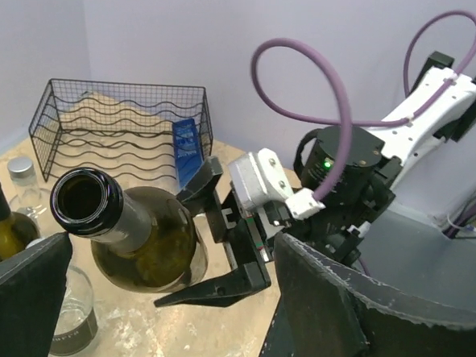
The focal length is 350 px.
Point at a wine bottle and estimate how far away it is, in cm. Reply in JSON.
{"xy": [136, 223], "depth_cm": 17.6}
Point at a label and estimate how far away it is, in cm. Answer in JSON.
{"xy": [70, 342], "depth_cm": 47.2}
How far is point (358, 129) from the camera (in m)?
0.318
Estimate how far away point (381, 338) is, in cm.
6.7
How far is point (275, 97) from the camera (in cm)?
82.1
